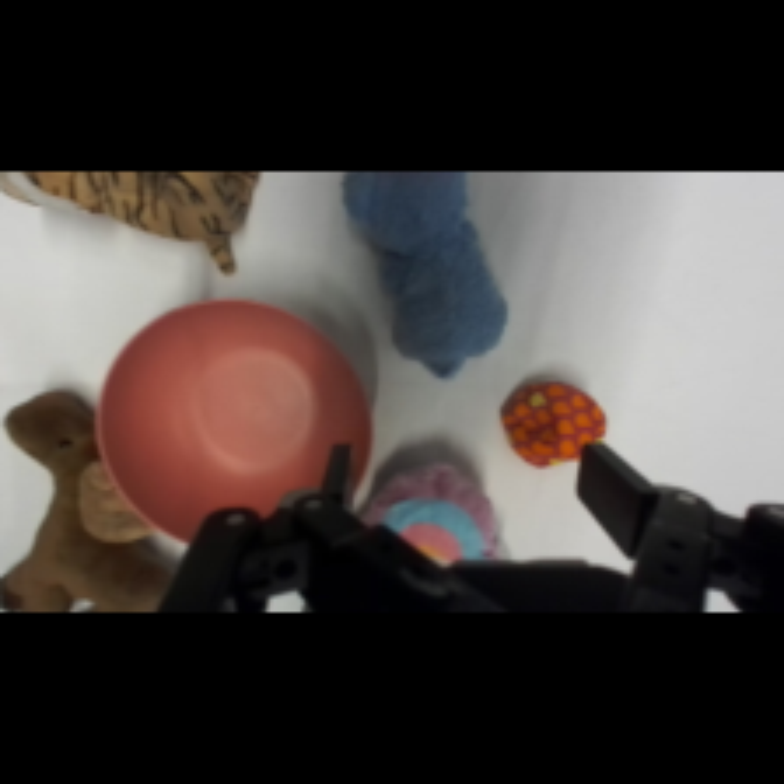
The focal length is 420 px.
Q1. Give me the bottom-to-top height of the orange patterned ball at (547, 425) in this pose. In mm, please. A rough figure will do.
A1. Roughly 63 millimetres

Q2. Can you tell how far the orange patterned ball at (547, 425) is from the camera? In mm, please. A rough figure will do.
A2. Roughly 299 millimetres

